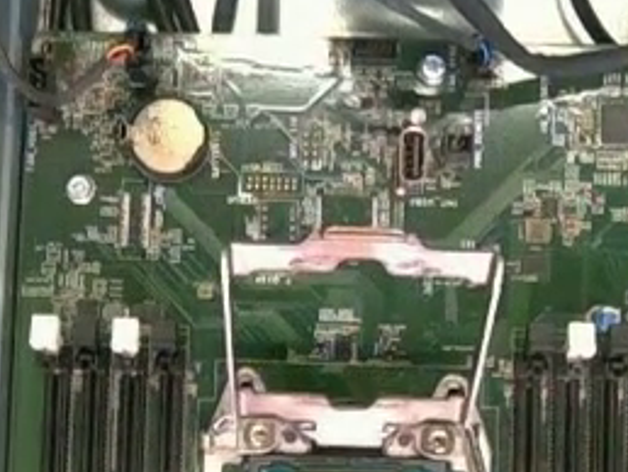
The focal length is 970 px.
[request] What's the distance from my viewpoint to the cpu cover at (359, 263)? No need to be exact. Reply in plain English.
[reply] The z-distance from the camera to the cpu cover at (359, 263) is 10 inches.
[request] What's the distance from my viewpoint to point (529, 169)? No need to be exact. Reply in plain English.
[reply] The z-distance from the camera to point (529, 169) is 10 inches.
[request] What's the distance from my viewpoint to point (517, 356)? No need to be exact. Reply in plain English.
[reply] The z-distance from the camera to point (517, 356) is 10 inches.
